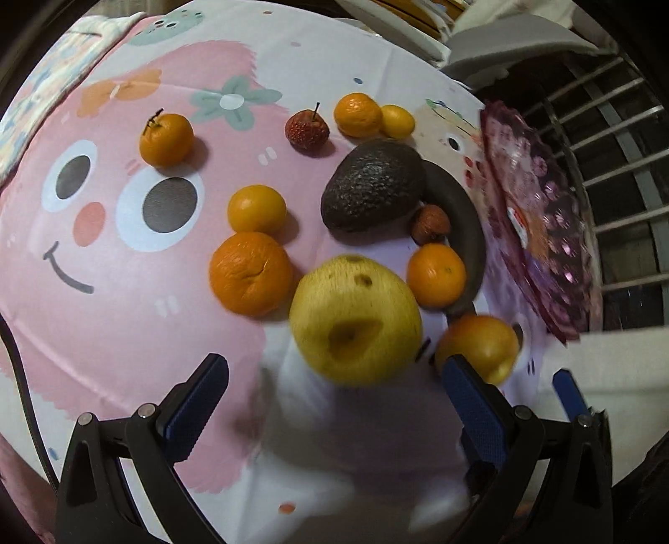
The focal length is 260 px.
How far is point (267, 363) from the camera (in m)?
0.150
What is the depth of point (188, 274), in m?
0.141
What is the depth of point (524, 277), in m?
0.150
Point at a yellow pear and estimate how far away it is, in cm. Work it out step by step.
Location: (356, 325)
Endpoints: (326, 262), (385, 380)
Apparent size = √((385 − 326)² + (380 − 262)²) = 132 px
Actual size ≈ 6.6 cm
Distance = focal length × actual size ÷ apparent size = 260 × 6.6 ÷ 132 = 13.0 cm
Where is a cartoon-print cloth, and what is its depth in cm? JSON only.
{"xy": [112, 312], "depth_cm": 11.9}
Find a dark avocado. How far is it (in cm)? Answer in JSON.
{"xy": [377, 184], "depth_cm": 14.0}
